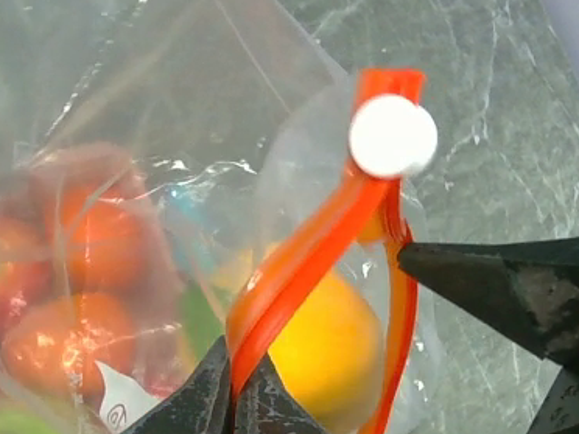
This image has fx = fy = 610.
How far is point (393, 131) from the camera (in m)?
0.121
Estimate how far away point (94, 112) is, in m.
0.486
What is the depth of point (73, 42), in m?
0.492
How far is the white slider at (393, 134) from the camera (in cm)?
11.8
